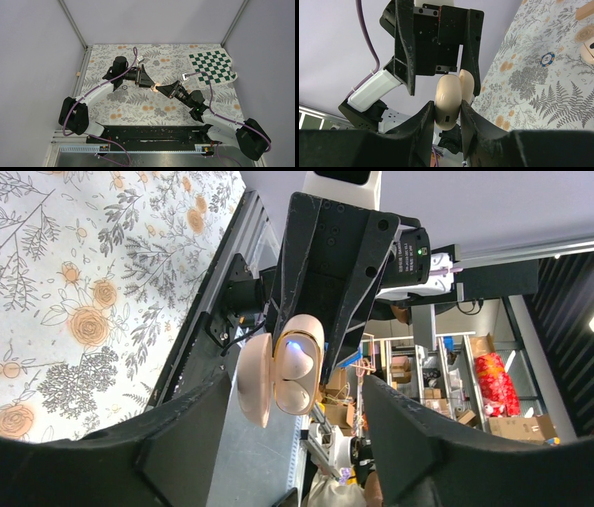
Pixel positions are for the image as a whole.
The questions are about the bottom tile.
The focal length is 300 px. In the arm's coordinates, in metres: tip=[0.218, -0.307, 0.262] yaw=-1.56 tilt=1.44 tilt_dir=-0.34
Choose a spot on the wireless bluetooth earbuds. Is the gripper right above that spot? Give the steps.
Wireless bluetooth earbuds: pixel (297, 365)
Where the gripper would land: (294, 379)
Error right in the picture ~ -0.009 m
Error up in the picture ~ 0.004 m
Picture right, in the arm's axes = (cos(yaw), sin(yaw)) = (cos(-1.56), sin(-1.56)) = (0.011, -1.000)
Picture up, in the arm's axes = (-sin(yaw), cos(yaw)) = (1.000, 0.011)
Move = error right * picture right + error up * picture up = -0.009 * (0.011, -1.000) + 0.004 * (1.000, 0.011) = (0.004, 0.009) m
Target = tip + move = (0.218, -0.307) + (0.004, 0.009) = (0.222, -0.298) m
Distance to move = sqrt(0.004**2 + 0.009**2) = 0.010 m
Lined up (within 0.02 m)? 0.010 < 0.02, so yes
